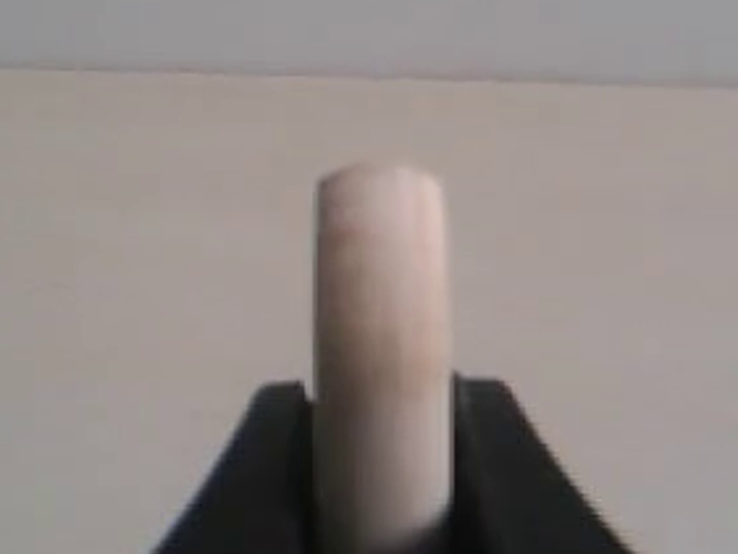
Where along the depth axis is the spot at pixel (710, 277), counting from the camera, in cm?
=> 43.4 cm or so.
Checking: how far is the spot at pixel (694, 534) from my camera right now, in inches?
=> Depth: 13.7 in.
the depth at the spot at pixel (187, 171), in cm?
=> It's roughly 49.8 cm from the lens.
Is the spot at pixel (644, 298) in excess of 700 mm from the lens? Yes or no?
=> no
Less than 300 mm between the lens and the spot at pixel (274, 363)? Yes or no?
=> no
